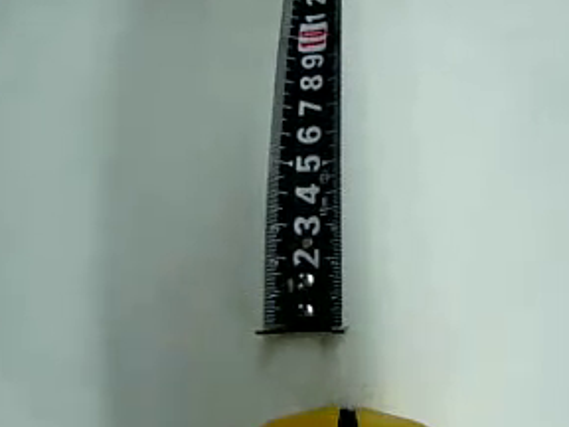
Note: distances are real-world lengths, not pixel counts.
Q1. How far is the spot at x=394, y=327 away from the spot at x=6, y=299? Tell me briefly.
A1. Somewhere around 18.3 cm.

Q2. Judge whether the spot at x=125, y=170 lies more than 23 cm away from the camera. Return a boolean.
A2. False

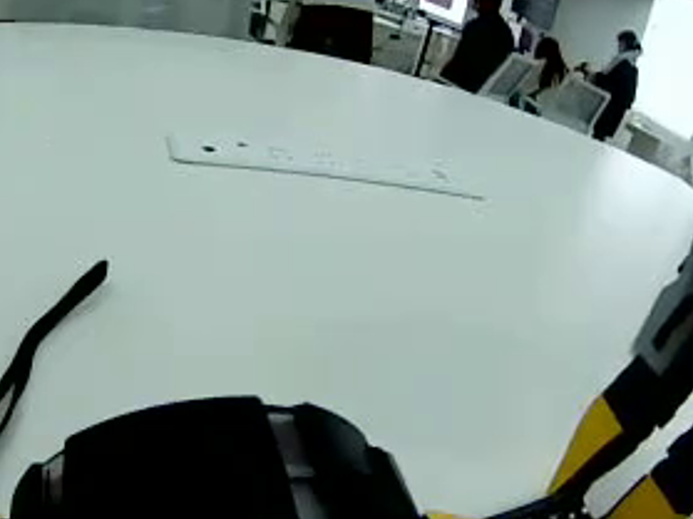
Q3. How far is the spot at x=435, y=103 away from the spot at x=512, y=120? Tell me briefly.
A3. Somewhere around 26.4 cm.

Q4. Judge whether the spot at x=13, y=368 lies more than 7.3 cm away from the camera. Return a boolean.
A4. True

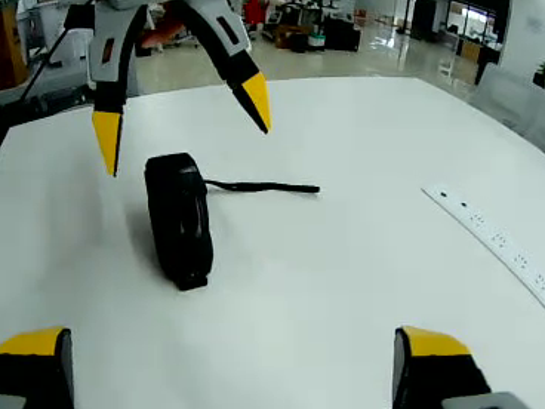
Q5. How far is the spot at x=120, y=273 away from the spot at x=280, y=95? Tell me briefly.
A5. Somewhere around 49.7 cm.

Q6. Judge whether the spot at x=218, y=294 lies more than 10 cm away from the camera. Return a boolean.
A6. True

